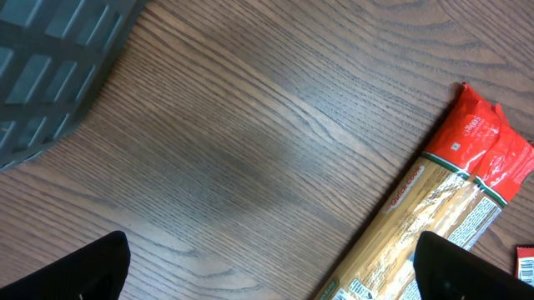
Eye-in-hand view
Where's the pasta package located at (460,183) relative to the claw, left or right? Tell me briefly. Answer: That's right.
